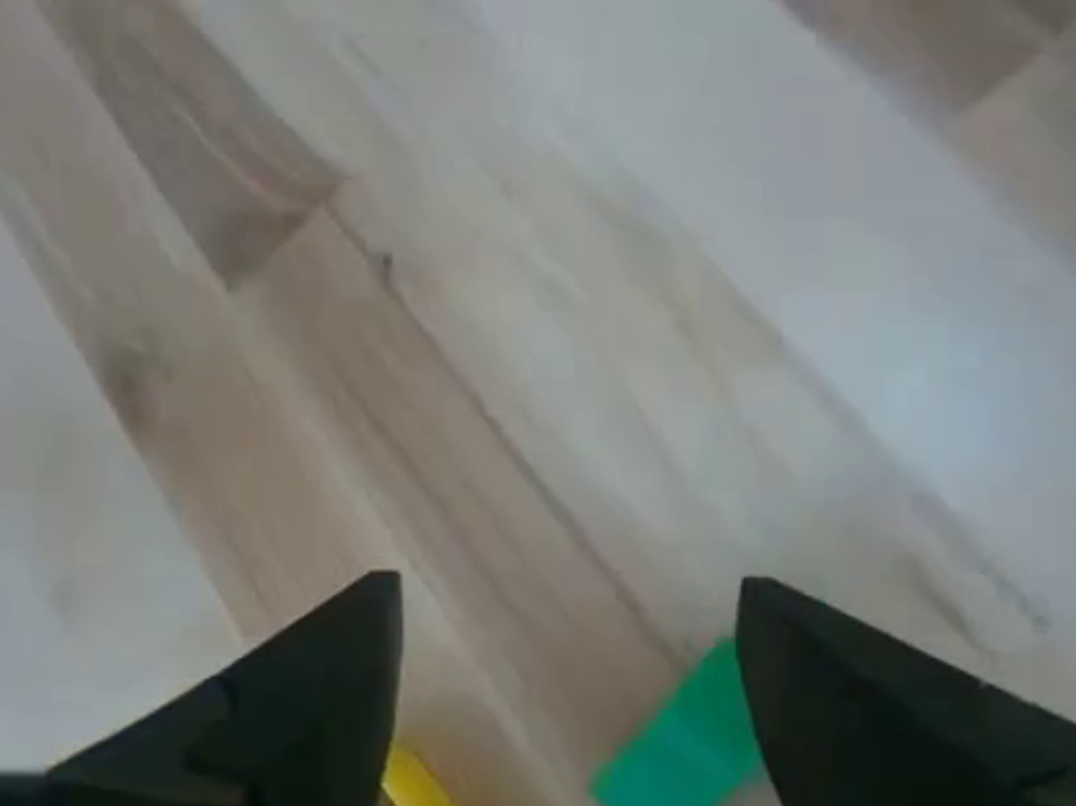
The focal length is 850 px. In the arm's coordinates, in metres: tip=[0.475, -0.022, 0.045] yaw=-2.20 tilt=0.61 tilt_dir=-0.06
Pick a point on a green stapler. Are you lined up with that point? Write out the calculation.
Green stapler: pixel (682, 755)
Spot straight below the gripper: (657, 600)
Offset right in the picture ≈ 0.008 m
Offset up in the picture ≈ -0.024 m
Picture right, in the arm's axes = (cos(yaw), sin(yaw)) = (cos(-2.20), sin(-2.20)) = (-0.589, -0.808)
Picture up, in the arm's axes = (-sin(yaw), cos(yaw)) = (0.808, -0.589)
Move = offset right * picture right + offset up * picture up = 0.008 * (-0.589, -0.808) + (-0.024) * (0.808, -0.589) = (-0.024, 0.008) m
New position = tip + move = (0.475, -0.022) + (-0.024, 0.008) = (0.451, -0.014) m
Distance to move = sqrt((-0.024)^2 + 0.008^2) = 0.025 m
Lined up (within 0.02 m)? 0.025 >= 0.02, so no
